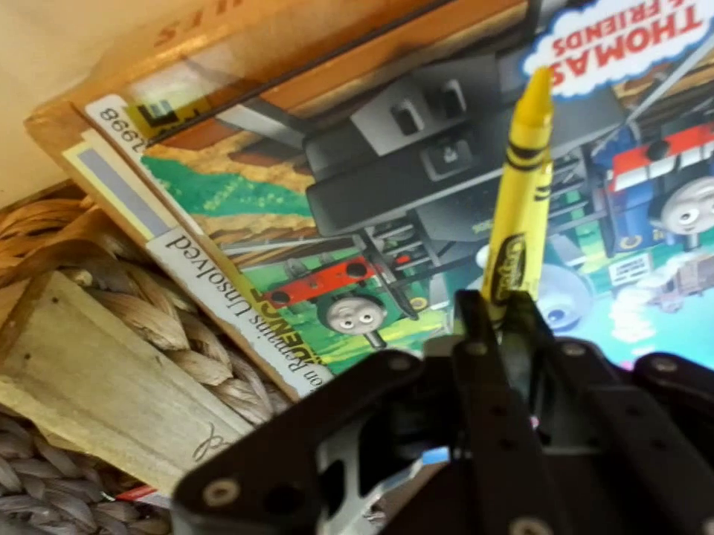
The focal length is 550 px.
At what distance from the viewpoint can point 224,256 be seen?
225 millimetres

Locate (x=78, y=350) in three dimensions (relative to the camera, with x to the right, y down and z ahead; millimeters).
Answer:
(-96, 29, 195)

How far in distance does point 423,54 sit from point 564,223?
89mm

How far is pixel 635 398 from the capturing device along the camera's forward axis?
0.321 ft

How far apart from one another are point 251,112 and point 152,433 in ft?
0.418

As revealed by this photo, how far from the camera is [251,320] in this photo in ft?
0.856

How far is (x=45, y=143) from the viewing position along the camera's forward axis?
195mm

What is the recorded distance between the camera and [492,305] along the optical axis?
15.7 centimetres

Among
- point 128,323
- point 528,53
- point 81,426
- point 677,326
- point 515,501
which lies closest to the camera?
point 515,501

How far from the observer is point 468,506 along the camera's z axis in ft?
0.267

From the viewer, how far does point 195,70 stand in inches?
6.98

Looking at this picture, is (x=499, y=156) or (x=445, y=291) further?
(x=445, y=291)

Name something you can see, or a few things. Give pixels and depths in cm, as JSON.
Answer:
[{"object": "yellow crayon", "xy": [515, 200], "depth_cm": 12.3}]

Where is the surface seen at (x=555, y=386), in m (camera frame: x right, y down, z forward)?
(0.044, 0.026, 0.117)

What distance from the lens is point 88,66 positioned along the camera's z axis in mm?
230

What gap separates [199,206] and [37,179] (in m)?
0.111

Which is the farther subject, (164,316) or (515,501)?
(164,316)

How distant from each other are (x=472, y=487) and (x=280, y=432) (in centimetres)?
3.7
